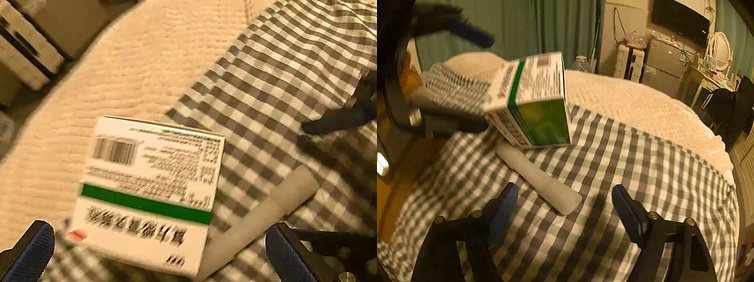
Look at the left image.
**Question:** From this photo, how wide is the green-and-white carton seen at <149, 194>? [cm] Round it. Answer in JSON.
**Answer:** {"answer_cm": 7}

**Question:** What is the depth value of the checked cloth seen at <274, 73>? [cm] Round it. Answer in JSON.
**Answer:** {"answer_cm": 21}

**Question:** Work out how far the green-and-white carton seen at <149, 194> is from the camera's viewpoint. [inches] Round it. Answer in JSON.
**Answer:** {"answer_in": 5}

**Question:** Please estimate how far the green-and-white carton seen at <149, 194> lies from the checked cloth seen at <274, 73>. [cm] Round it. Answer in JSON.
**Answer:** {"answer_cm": 16}

